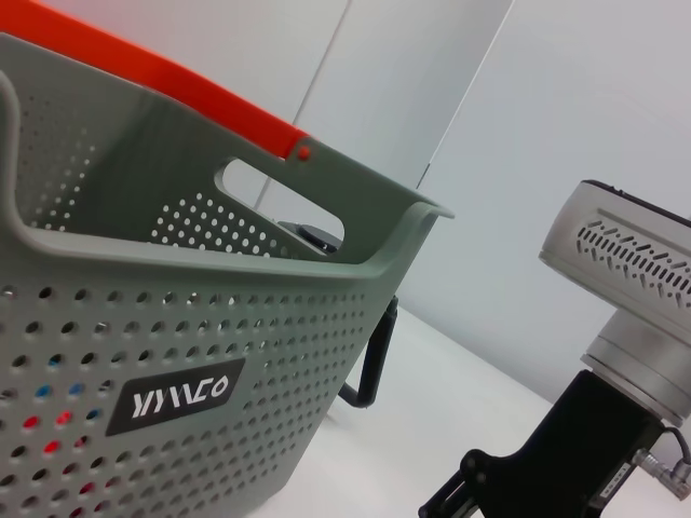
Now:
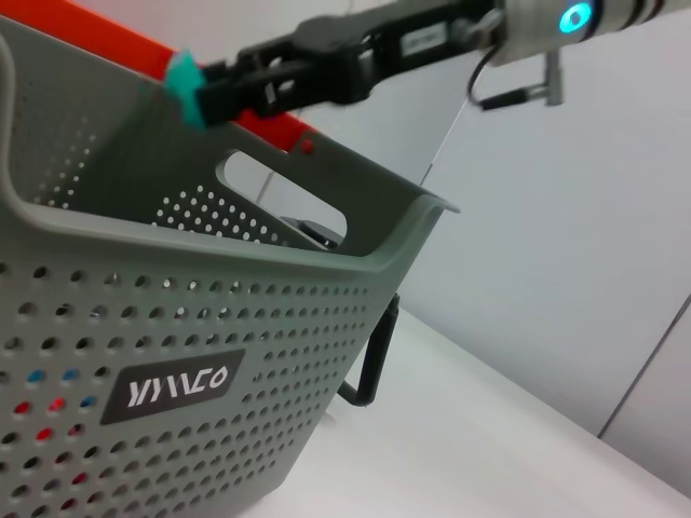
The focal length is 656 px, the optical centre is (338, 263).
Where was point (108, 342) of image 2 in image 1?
[112, 357]
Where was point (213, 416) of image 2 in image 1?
[215, 423]
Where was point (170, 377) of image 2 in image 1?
[172, 388]
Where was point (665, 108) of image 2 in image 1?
[660, 104]
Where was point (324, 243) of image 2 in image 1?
[322, 247]
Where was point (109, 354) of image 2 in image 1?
[113, 368]
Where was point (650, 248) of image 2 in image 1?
hidden
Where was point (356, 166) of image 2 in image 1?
[352, 173]
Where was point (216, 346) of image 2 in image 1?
[216, 357]
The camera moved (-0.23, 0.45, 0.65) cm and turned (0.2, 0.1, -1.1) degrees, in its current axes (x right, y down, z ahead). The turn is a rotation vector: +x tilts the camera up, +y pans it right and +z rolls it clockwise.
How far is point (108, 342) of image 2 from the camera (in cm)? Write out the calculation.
Same point in image 1: (112, 357)
Lens distortion: small
With the camera's turn undone = (112, 357) rotated by (-0.2, -0.1, 1.1) degrees = (109, 355)
Disparity in y = 355 - 342 = 13 px
Pixels from centre = 355 - 263 = 92 px
Depth = (focal length · move down - pixels from centre · move ahead) / disparity = (656 · 0.45 - 92 · 0.65) / 13 = (295.2 - 59.8) / 13 = 235.4 / 13 = 18.1 cm
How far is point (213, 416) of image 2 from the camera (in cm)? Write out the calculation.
Same point in image 1: (215, 423)
Lens distortion: small
With the camera's turn undone = (215, 423) rotated by (-0.2, -0.1, 1.1) degrees = (211, 423)
Disparity in y = 423 - 416 = 7 px, too small to triangulate
Estimated depth ≈ 25.4 cm
